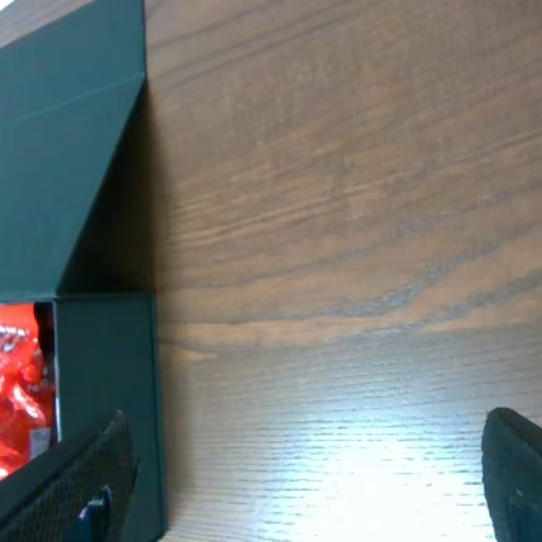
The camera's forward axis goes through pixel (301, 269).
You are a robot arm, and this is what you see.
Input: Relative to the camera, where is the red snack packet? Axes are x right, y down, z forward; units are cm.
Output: (-22.4, 8.8, 37.2)
